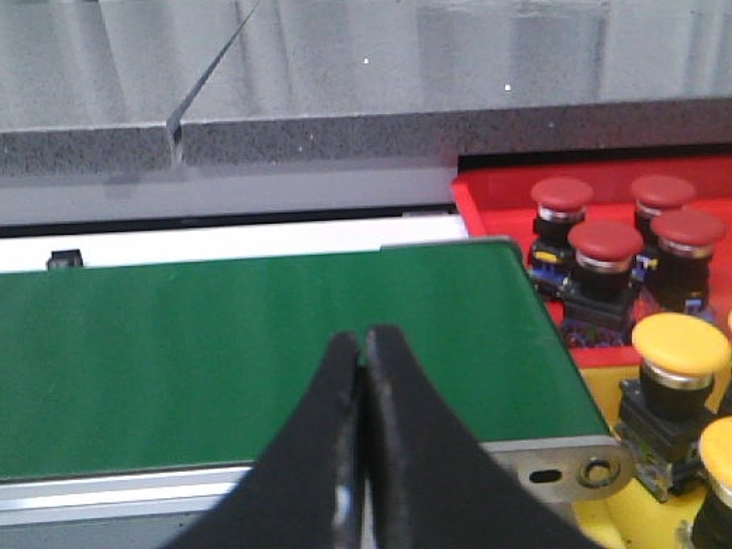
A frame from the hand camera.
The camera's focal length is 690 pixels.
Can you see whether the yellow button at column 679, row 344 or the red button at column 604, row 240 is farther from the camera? The red button is farther.
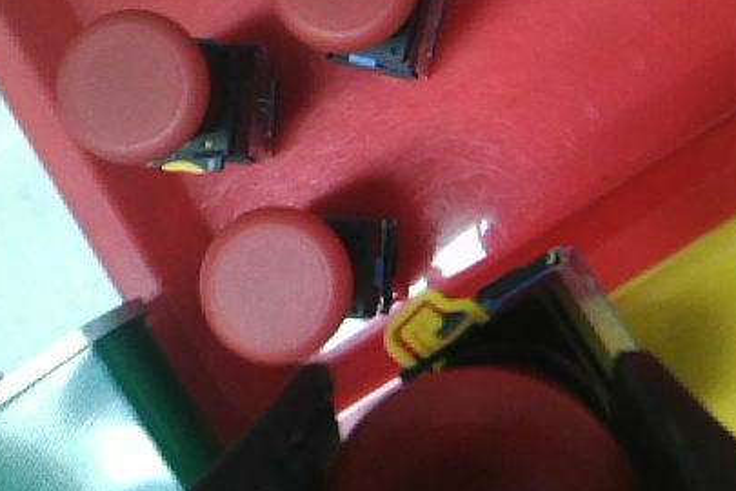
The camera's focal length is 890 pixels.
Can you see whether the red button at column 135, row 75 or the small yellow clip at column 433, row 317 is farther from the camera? The red button is farther.
